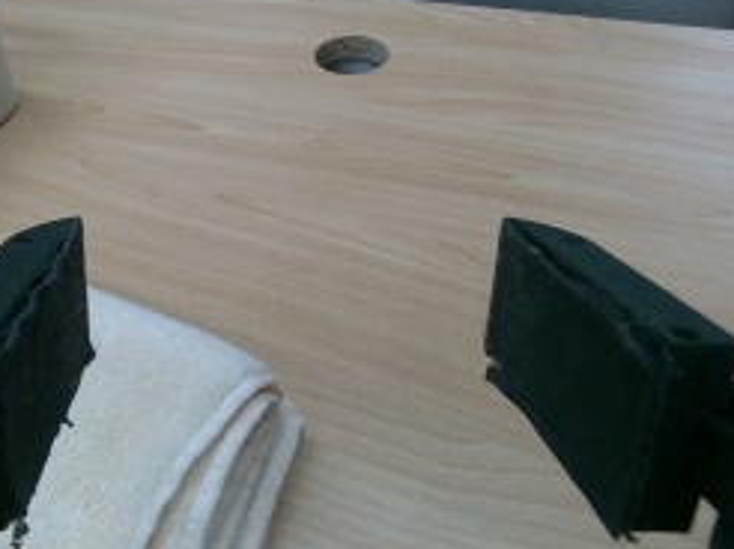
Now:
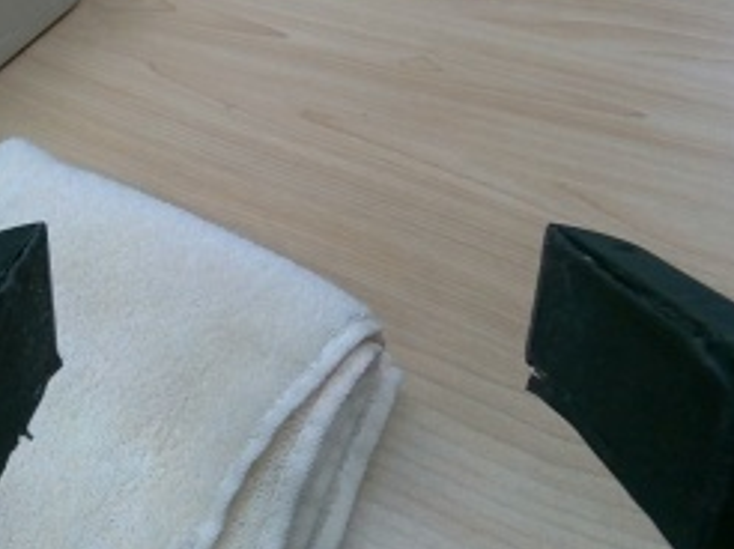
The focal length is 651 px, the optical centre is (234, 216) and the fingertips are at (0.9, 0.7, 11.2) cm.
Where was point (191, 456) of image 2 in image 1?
[114, 507]
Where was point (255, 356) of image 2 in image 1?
[166, 413]
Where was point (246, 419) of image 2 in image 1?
[159, 468]
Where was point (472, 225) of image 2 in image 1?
[368, 284]
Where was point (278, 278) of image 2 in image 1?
[185, 345]
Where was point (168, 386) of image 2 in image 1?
[93, 447]
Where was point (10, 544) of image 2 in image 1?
out of view
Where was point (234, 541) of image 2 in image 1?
out of view
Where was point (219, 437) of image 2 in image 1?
[137, 487]
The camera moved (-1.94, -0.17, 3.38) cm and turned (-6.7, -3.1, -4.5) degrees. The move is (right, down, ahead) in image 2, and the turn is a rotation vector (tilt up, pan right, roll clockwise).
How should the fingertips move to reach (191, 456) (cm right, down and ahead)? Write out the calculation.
Same point in image 1: (114, 507)
Lens distortion: small
With the camera's turn undone = (114, 507) rotated by (6.7, 3.1, 4.5) degrees = (136, 409)
Parallax in x = 136 - 191 = -55 px
Pixels from centre = 136 - 234 = -98 px
Depth = (focal length * move right - pixels from centre * move ahead) / parallax = (651 * (-1.94) - (-98) * 3.38) / (-55) = (-1262.94 - (-331.24)) / (-55) = -931.7 / (-55) = 16.9 cm
Right of the camera = (x - centre x) * depth / focal length = (191 - 234) * 16.9 / 651 = -1.1 cm
Down from the camera = (y - centre y) * depth / focal length = (456 - 216) * 16.9 / 651 = 6.2 cm
Offset = (right, down, depth) - fingertips = (-1.1, 6.2, 16.9) - (0.9, 0.7, 11.2) = (-2.0, 5.5, 5.7) cm
Between the fingers? no
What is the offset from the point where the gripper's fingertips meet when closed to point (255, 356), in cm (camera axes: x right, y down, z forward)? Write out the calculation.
Same point in image 1: (166, 413)
Lens distortion: small
With the camera's turn undone = (166, 413) rotated by (6.7, 3.1, 4.5) degrees = (191, 327)
Parallax in x = 191 - 255 = -64 px
Pixels from centre = 191 - 234 = -43 px
Depth = (focal length * move right - pixels from centre * move ahead) / parallax = (651 * (-1.94) - (-43) * 3.38) / (-64) = (-1262.94 - (-145.34)) / (-64) = -1117.6 / (-64) = 17.5 cm
Right of the camera = (x - centre x) * depth / focal length = (255 - 234) * 17.5 / 651 = 0.6 cm
Down from the camera = (y - centre y) * depth / focal length = (356 - 216) * 17.5 / 651 = 3.8 cm
Offset = (right, down, depth) - fingertips = (0.6, 3.8, 17.5) - (0.9, 0.7, 11.2) = (-0.3, 3.1, 6.3) cm
Between the fingers? no
